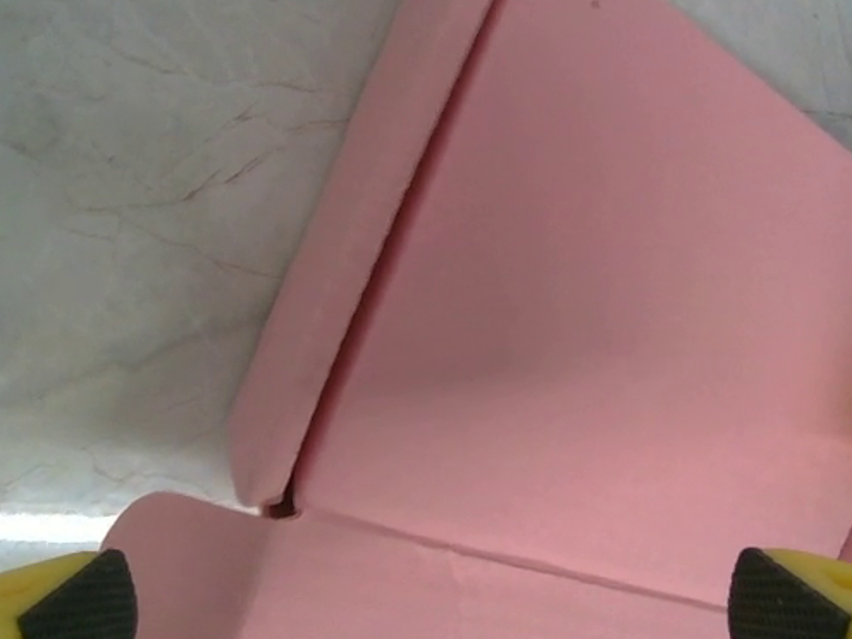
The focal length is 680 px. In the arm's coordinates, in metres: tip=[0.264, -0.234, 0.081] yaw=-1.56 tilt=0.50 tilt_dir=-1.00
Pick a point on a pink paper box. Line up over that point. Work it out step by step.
Pink paper box: at (599, 307)
Going straight down, the gripper lands at: (375, 522)
Error right in the image ≈ 0.043 m
Error up in the image ≈ 0.033 m
Image right, in the arm's axes = (cos(yaw), sin(yaw)) = (cos(-1.56), sin(-1.56)) = (0.011, -1.000)
Image up, in the arm's axes = (-sin(yaw), cos(yaw)) = (1.000, 0.011)
Move = error right · image right + error up · image up = 0.043 · (0.011, -1.000) + 0.033 · (1.000, 0.011) = (0.033, -0.043) m
Target = tip + move = (0.264, -0.234) + (0.033, -0.043) = (0.297, -0.277) m
Distance to move = √(0.033² + (-0.043)²) = 0.054 m
Lined up to begin with (within 0.02 m)? 0.054 ≥ 0.02, so no
